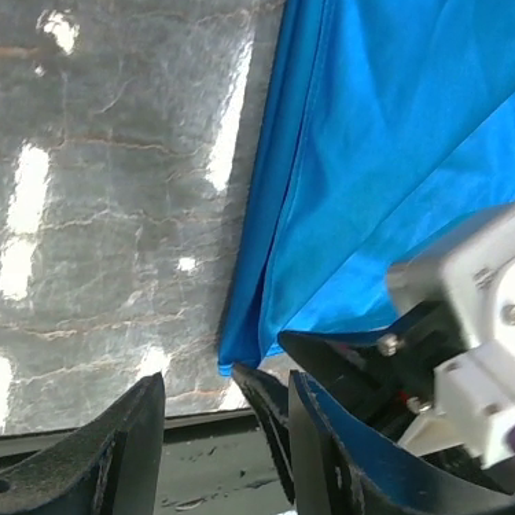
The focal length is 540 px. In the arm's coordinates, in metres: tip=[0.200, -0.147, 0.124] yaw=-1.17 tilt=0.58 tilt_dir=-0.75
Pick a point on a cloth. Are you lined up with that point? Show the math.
Cloth: pixel (412, 103)
Going straight down, the gripper lands at: (84, 218)
Offset right in the picture ≈ 0.182 m
Offset up in the picture ≈ 0.024 m
Picture right, in the arm's axes = (cos(yaw), sin(yaw)) = (cos(-1.17), sin(-1.17)) = (0.390, -0.921)
Picture up, in the arm's axes = (-sin(yaw), cos(yaw)) = (0.921, 0.390)
Move = offset right × picture right + offset up × picture up = 0.182 × (0.390, -0.921) + 0.024 × (0.921, 0.390) = (0.093, -0.158) m
Goal = tip + move = (0.200, -0.147) + (0.093, -0.158) = (0.293, -0.305) m
Distance to move = √(0.093² + (-0.158)²) = 0.183 m
Lined up (within 0.02 m)? 0.183 ≥ 0.02, so no
